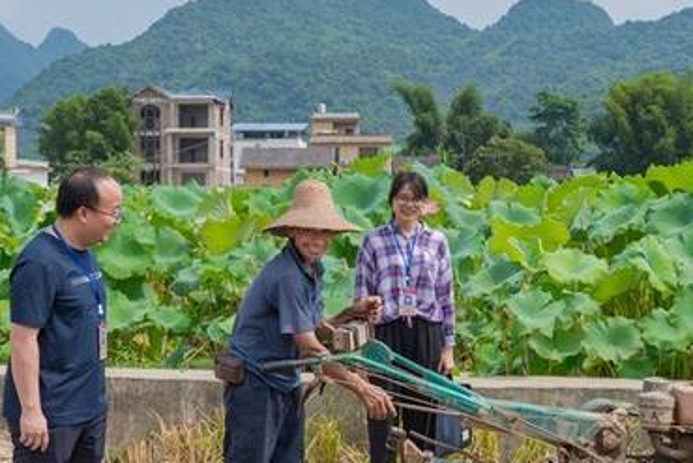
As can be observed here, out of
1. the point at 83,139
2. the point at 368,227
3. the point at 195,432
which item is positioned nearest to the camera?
the point at 195,432

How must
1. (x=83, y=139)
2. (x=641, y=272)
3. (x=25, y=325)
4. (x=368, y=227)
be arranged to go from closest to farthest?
1. (x=25, y=325)
2. (x=641, y=272)
3. (x=368, y=227)
4. (x=83, y=139)

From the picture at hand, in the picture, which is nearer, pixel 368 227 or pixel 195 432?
pixel 195 432

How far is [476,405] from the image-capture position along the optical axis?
422 centimetres

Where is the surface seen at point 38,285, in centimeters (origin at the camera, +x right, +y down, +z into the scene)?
(-91, 16, 380)

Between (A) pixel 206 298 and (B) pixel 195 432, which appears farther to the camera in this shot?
(A) pixel 206 298

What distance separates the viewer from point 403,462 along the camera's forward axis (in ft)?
14.2

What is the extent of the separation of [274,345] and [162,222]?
4924mm

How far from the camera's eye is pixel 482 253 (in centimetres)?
767

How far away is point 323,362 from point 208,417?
1978mm

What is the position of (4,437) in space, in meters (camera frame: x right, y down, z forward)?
(-1.66, 1.00, 6.27)

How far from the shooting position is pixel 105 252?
27.0ft

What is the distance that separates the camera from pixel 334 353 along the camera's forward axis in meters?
4.19

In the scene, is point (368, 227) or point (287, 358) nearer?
point (287, 358)

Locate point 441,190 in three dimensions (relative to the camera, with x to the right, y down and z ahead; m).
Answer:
(0.67, -0.29, 9.15)

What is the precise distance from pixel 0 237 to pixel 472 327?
333 cm

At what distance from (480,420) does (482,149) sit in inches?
2200

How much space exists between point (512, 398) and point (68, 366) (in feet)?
8.58

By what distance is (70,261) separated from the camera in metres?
3.91

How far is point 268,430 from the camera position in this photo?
431cm

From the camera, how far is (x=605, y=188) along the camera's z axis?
31.0ft

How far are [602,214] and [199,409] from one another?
3.62 m

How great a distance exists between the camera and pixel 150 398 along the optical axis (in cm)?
610
